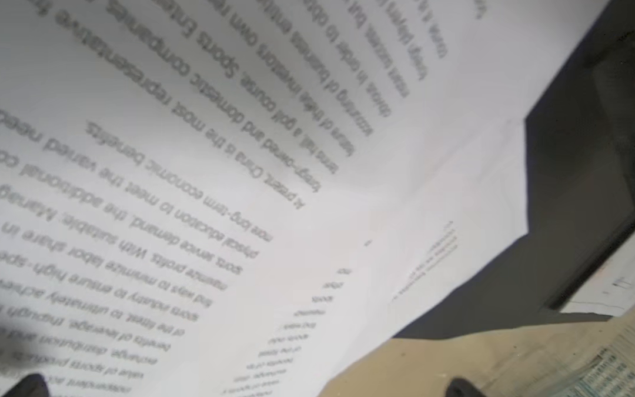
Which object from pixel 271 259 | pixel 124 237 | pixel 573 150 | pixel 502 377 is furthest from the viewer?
pixel 502 377

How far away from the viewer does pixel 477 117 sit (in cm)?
13.5

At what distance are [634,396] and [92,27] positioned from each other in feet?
2.746

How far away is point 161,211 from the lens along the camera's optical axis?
88mm

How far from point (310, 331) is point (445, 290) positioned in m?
0.080

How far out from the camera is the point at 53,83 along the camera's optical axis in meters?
0.061

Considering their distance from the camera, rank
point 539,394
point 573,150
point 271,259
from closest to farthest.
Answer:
point 271,259
point 573,150
point 539,394

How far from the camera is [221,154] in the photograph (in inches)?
3.50

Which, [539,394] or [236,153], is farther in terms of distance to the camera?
[539,394]

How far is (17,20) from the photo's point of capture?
0.054m

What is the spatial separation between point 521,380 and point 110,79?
51.3 centimetres

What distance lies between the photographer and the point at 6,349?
8.6 cm

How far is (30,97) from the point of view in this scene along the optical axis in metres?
0.060

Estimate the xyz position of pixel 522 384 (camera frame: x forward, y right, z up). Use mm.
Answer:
(487, 219, -189)

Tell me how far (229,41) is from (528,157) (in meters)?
0.138

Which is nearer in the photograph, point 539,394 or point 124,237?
point 124,237

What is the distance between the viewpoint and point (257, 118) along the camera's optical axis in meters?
0.089

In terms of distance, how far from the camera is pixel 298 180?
0.107 meters

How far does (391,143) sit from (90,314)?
0.093 m

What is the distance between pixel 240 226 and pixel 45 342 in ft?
0.182

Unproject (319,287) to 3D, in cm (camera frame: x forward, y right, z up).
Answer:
(14.4, -0.1, -2.9)

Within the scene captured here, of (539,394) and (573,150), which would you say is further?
(539,394)

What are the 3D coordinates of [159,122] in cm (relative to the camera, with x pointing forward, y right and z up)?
(7.6, -3.3, 1.5)
